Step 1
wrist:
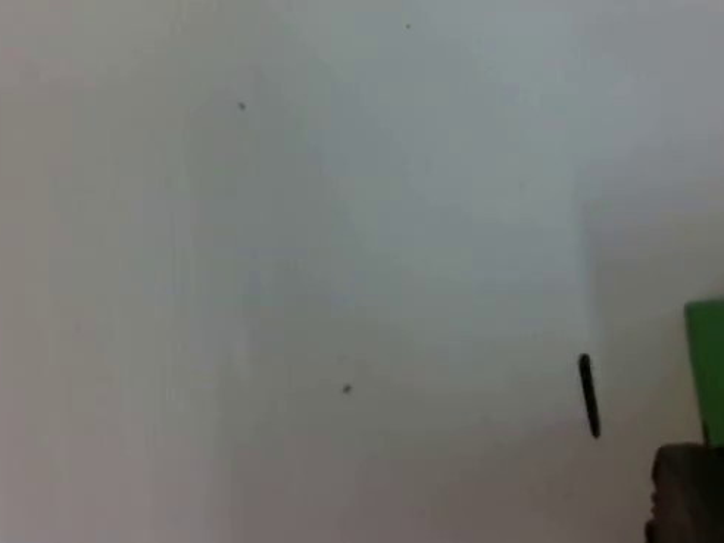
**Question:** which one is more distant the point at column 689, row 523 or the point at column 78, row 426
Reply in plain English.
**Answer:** Looks like the point at column 78, row 426.

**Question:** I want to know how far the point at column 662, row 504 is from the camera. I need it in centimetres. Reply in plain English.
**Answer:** About 11.6 centimetres.

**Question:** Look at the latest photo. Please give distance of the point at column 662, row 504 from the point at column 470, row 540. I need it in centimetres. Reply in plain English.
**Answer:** I get 3.1 centimetres.

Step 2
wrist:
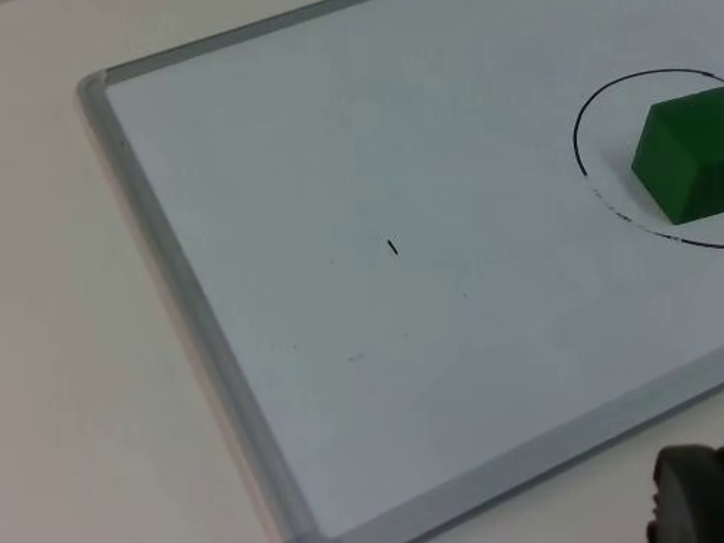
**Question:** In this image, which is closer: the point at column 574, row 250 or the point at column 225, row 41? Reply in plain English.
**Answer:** The point at column 574, row 250 is the nearer one.

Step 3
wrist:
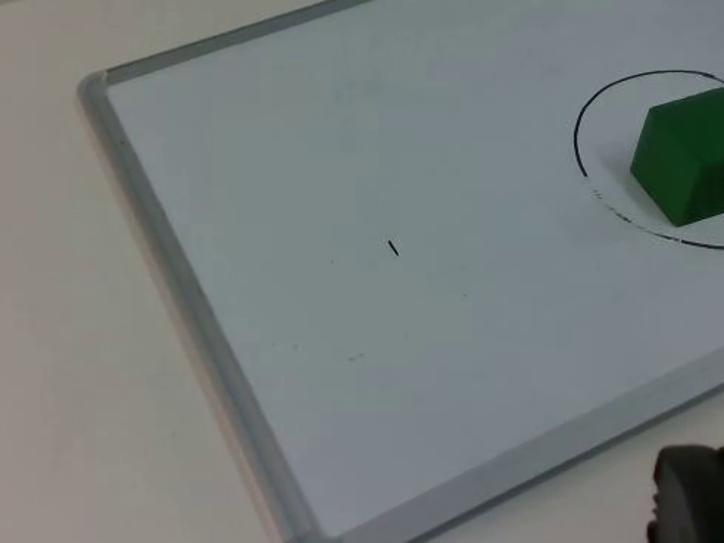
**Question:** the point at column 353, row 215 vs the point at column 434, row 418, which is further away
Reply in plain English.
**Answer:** the point at column 353, row 215

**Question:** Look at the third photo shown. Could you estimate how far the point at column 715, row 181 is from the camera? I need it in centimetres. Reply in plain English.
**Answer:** About 48.8 centimetres.

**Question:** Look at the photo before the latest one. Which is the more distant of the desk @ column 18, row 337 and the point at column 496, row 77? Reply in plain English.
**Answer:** The point at column 496, row 77, it's more distant.

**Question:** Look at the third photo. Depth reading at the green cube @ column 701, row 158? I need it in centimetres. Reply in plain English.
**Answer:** 47.7 centimetres.

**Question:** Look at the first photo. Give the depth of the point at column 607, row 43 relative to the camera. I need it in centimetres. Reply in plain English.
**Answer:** It's roughly 14.5 centimetres from the lens.

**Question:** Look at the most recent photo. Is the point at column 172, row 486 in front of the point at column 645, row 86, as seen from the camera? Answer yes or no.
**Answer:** Yes

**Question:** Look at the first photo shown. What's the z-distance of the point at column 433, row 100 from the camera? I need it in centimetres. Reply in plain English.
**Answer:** Roughly 14.1 centimetres from the viewpoint.

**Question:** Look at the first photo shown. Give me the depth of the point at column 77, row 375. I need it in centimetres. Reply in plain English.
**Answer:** Around 13.1 centimetres.

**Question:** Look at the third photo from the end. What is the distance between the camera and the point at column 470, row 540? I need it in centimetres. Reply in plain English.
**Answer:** It's roughly 13.4 centimetres from the lens.

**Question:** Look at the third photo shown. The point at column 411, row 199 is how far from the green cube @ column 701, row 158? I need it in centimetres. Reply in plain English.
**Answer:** Roughly 16.0 centimetres.

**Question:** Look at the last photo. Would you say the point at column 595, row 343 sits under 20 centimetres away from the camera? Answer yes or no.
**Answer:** No

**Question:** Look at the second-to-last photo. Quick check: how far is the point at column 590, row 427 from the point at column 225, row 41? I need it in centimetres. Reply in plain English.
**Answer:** I'd say 37.6 centimetres.

